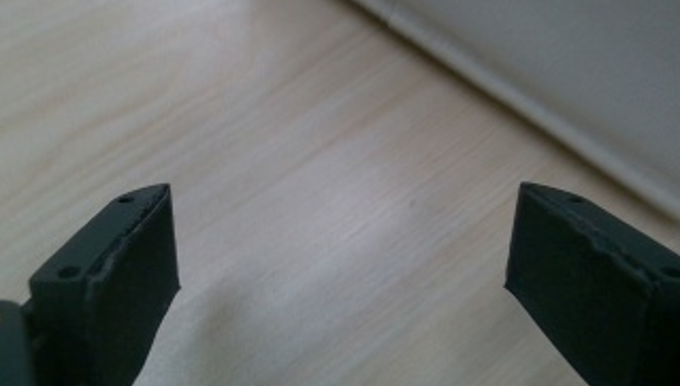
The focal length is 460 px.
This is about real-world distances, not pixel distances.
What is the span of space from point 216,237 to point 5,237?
6.4cm

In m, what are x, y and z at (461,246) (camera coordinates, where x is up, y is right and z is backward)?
(-0.015, 0.035, -0.139)

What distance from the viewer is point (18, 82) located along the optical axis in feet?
0.505

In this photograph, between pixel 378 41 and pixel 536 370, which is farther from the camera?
pixel 378 41

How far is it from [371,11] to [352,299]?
0.349ft

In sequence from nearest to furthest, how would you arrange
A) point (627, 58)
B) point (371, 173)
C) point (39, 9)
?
1. point (627, 58)
2. point (371, 173)
3. point (39, 9)

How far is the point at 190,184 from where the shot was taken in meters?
0.142

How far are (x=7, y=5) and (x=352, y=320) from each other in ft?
0.586

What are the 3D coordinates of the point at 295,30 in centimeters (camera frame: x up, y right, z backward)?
(6.1, -1.7, -17.2)

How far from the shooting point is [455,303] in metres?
0.132

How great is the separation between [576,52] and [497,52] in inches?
0.91

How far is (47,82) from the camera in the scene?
0.155 m

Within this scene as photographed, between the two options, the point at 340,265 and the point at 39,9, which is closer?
the point at 340,265

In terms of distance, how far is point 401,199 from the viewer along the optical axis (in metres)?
0.145

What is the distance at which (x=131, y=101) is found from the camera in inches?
6.05

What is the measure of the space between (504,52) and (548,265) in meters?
0.084

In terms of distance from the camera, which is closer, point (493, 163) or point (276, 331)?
point (276, 331)

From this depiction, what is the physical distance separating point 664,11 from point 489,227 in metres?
0.067

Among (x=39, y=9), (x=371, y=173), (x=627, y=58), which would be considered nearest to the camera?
(x=627, y=58)

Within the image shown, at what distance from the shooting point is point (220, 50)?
166 millimetres

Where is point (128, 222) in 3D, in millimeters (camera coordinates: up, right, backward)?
(-5, -37, -78)

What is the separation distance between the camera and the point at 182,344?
0.122 m

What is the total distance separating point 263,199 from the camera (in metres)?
0.142
